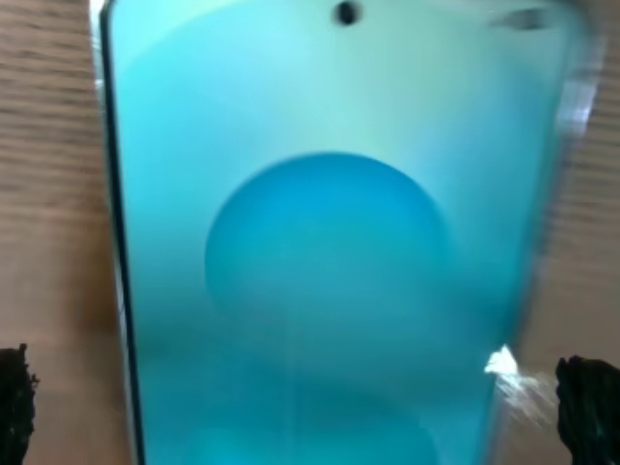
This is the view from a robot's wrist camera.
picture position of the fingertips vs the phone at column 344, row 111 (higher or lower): lower
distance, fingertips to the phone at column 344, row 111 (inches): 1.8
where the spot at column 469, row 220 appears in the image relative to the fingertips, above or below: above
